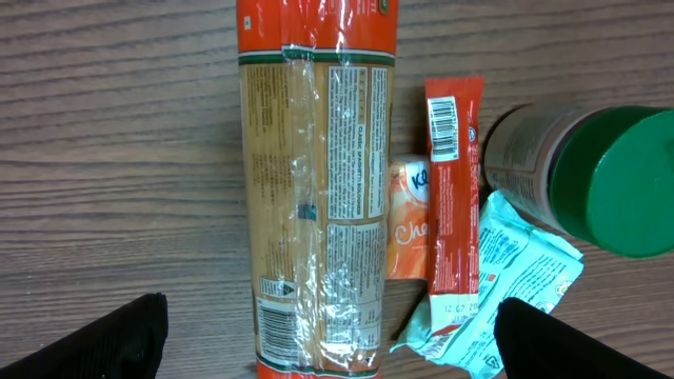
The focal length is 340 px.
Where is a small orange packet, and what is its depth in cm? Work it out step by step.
Position in the image: (405, 227)
Edges: (406, 278), (411, 157)
Apparent size = √((411 − 406)² + (278 − 157)²) = 121 px
True size ≈ 7.4 cm
Depth = focal length × true size / apparent size = 340 × 7.4 / 121 = 20.8 cm
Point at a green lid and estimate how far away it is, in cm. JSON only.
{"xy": [600, 180], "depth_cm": 14.1}
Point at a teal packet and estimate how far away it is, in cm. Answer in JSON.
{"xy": [517, 284], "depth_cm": 21.7}
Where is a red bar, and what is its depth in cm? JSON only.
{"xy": [451, 200], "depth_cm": 18.8}
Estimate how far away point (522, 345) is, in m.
0.081
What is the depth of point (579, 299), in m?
0.261
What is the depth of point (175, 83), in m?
0.187
